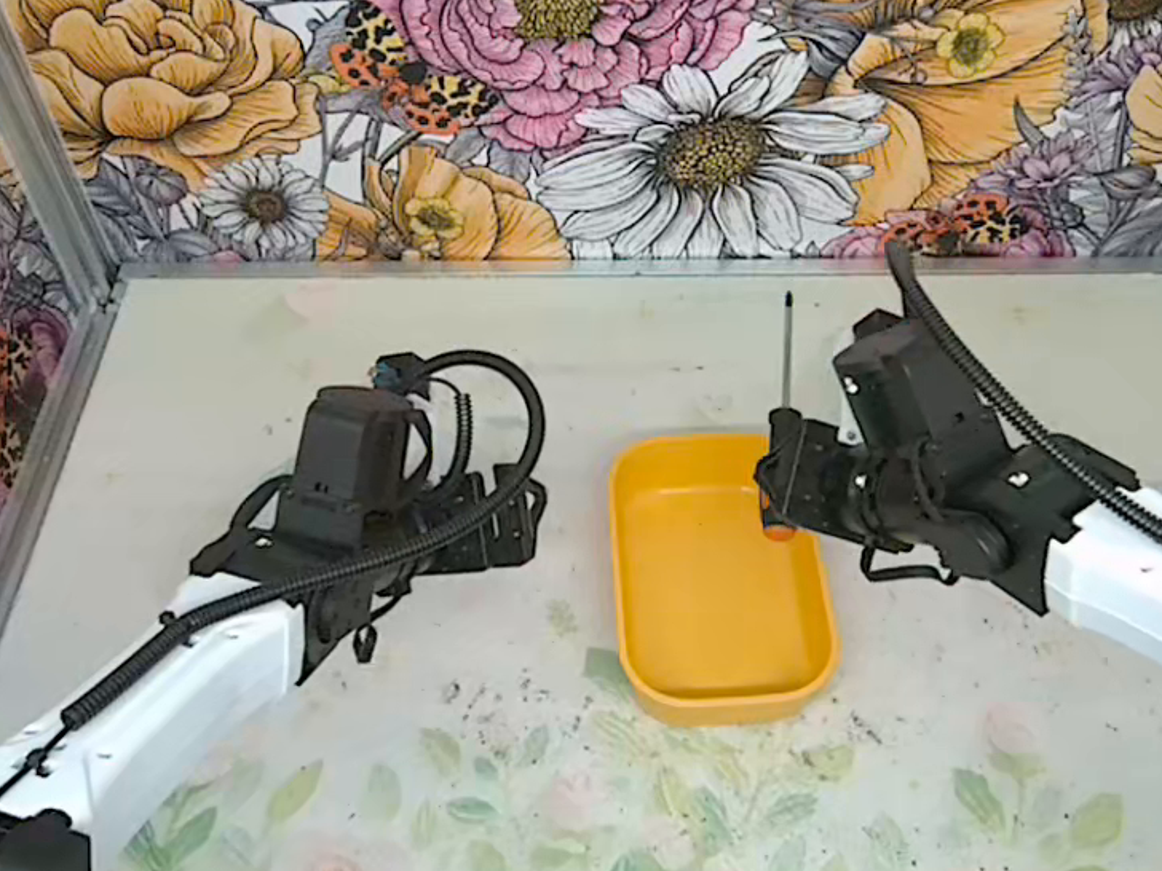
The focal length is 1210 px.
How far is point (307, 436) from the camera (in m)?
0.678
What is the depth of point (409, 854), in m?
0.865
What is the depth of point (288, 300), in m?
1.224
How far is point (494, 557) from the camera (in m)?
0.795
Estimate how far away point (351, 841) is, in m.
0.876
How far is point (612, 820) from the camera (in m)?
0.885
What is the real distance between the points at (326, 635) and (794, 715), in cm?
42.5
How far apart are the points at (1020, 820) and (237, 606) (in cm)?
60.0
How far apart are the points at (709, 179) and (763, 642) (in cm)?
47.1
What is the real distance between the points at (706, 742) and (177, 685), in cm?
48.4
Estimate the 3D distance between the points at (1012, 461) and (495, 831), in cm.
48.3
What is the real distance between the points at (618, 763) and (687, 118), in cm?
58.6
